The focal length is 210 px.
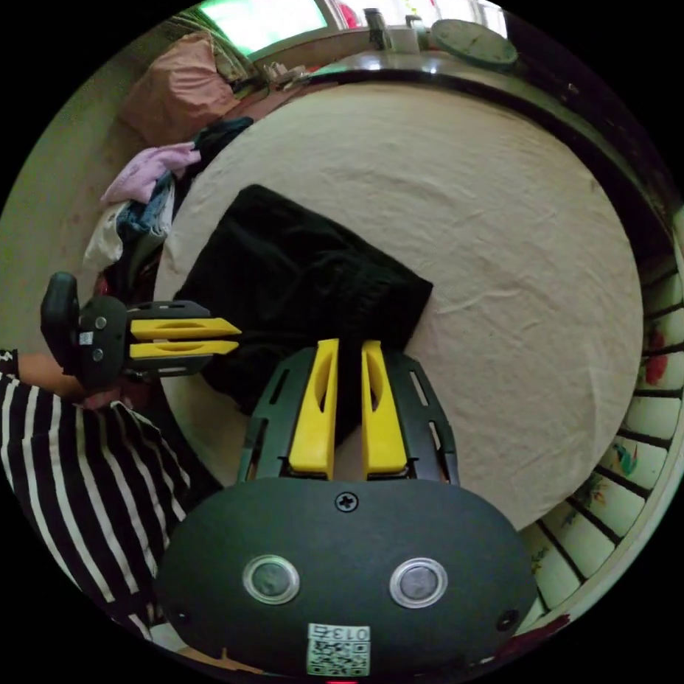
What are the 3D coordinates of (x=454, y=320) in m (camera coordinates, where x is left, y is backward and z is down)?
(-0.124, -0.207, -0.023)

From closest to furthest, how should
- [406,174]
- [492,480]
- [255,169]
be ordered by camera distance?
1. [492,480]
2. [406,174]
3. [255,169]

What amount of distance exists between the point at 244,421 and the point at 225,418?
0.132 ft

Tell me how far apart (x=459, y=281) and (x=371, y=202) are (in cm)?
16.1

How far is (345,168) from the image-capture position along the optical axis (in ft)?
0.87

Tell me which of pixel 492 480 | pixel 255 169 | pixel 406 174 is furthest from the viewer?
pixel 255 169

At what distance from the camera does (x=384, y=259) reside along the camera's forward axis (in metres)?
0.23

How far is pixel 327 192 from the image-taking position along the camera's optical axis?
26.9cm

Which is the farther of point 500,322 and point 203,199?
point 203,199

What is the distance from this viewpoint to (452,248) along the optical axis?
21.4cm

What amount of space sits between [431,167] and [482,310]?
0.23 m

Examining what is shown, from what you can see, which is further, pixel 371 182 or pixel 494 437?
pixel 371 182

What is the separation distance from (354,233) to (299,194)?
136 mm

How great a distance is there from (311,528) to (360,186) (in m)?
0.35

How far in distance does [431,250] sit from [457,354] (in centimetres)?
12.5

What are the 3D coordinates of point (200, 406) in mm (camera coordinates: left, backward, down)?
(240, -290, 108)

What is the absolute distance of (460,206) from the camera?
21.5cm

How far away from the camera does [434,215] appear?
22.3 centimetres

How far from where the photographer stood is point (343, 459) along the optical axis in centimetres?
22.4

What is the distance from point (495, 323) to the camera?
0.19 m

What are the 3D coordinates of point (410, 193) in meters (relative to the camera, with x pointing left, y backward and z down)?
(-0.095, -0.234, -0.207)

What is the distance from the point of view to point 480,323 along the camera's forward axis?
0.20 m

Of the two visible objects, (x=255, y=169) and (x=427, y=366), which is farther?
(x=255, y=169)
